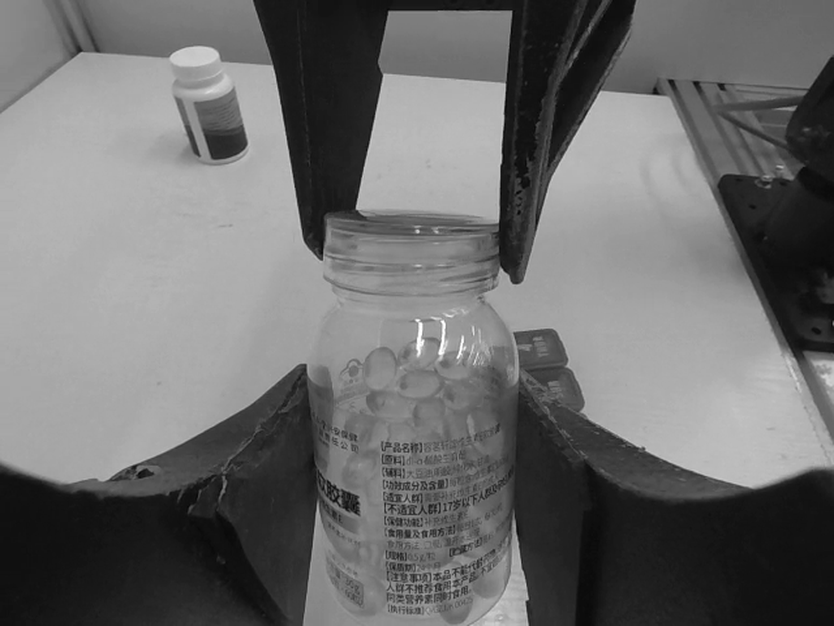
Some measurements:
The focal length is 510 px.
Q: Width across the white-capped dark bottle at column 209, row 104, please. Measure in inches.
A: 1.9 inches
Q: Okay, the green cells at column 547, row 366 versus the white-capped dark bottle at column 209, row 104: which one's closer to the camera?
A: the green cells
